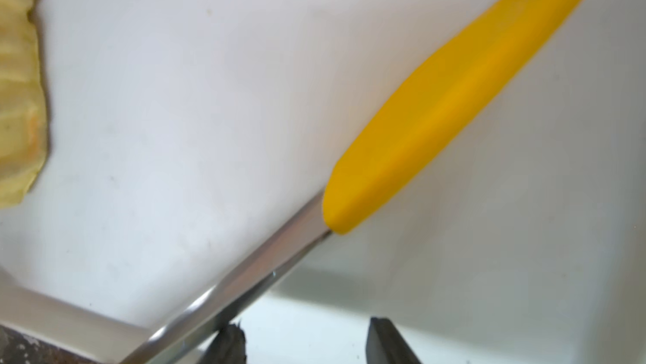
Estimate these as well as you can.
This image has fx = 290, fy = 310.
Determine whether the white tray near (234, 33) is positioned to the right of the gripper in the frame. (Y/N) N.
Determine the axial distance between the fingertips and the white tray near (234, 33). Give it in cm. 4.0 centimetres.
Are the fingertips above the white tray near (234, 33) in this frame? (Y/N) N.
